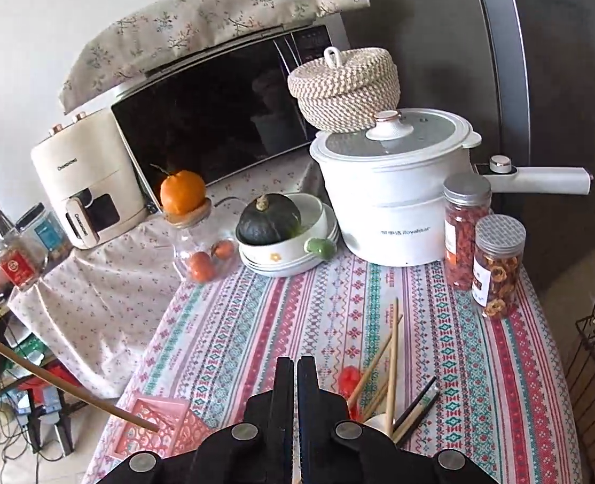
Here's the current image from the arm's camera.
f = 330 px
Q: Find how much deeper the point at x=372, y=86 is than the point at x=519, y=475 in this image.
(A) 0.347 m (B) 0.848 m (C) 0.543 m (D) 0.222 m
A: (D)
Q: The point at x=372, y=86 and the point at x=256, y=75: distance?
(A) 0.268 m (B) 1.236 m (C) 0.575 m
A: (A)
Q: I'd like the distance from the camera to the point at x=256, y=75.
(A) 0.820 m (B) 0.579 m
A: (B)
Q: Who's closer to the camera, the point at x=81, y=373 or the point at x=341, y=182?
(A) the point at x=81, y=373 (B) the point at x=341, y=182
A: (B)
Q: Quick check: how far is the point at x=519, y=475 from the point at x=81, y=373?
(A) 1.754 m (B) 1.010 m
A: (B)
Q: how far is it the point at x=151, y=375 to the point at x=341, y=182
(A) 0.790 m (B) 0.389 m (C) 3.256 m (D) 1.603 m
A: (B)
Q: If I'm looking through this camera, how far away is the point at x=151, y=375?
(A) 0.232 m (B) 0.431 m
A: (B)
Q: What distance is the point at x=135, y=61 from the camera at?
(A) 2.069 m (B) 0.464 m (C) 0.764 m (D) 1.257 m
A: (B)
